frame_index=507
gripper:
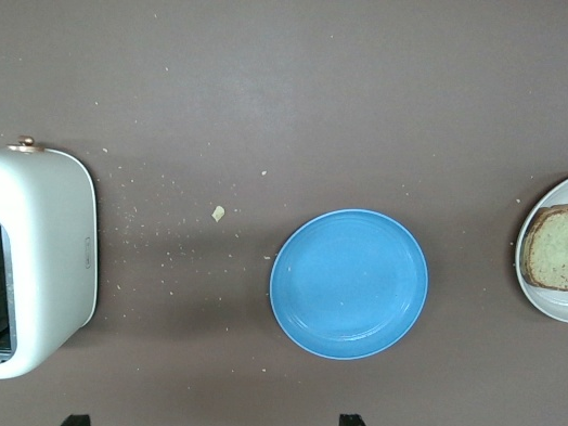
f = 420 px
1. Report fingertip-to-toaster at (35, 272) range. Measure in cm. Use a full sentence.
The Euclidean distance from the gripper fingertips to the toaster at (35, 272) is 29.8 cm.
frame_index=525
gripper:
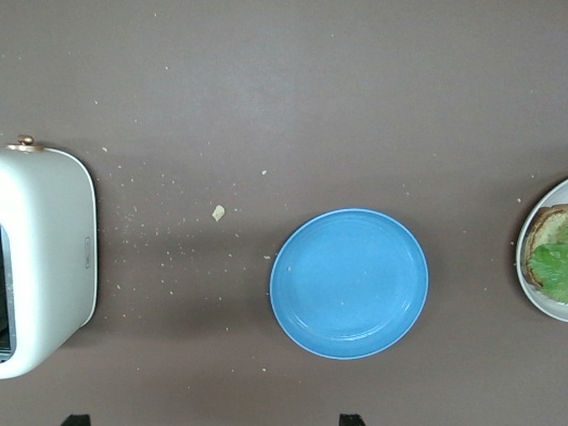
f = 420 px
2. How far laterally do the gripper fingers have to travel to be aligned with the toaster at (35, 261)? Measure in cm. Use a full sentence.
The off-center distance of the toaster at (35, 261) from the gripper centerline is 18.4 cm to the left.
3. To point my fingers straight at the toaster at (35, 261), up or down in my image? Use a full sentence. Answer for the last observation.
To point straight at the toaster at (35, 261), the robot's hand shifts in its camera picture up.
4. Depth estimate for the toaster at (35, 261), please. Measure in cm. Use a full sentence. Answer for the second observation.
The camera sees the toaster at (35, 261) at a depth of 38.9 cm.
